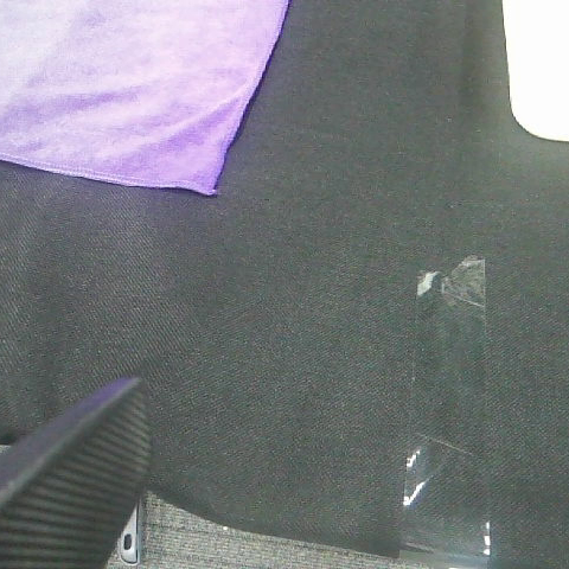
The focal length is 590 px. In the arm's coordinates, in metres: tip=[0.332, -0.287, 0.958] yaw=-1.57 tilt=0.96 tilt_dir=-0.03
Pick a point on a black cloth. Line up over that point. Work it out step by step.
Black cloth: at (383, 162)
Going straight down, the gripper lands at: (337, 566)
Error right in the picture ≈ 0.026 m
Error up in the picture ≈ 0.259 m
Picture right, in the arm's axes = (cos(yaw), sin(yaw)) = (cos(-1.57), sin(-1.57)) = (0.001, -1.000)
Picture up, in the arm's axes = (-sin(yaw), cos(yaw)) = (1.000, 0.001)
Move = error right × picture right + error up × picture up = 0.026 × (0.001, -1.000) + 0.259 × (1.000, 0.001) = (0.259, -0.026) m
New position = tip + move = (0.332, -0.287) + (0.259, -0.026) = (0.591, -0.313) m
Length of the move = √(0.259² + (-0.026)²) = 0.260 m
Lined up before the move (within 0.02 m)? 0.260 ≥ 0.02, so no
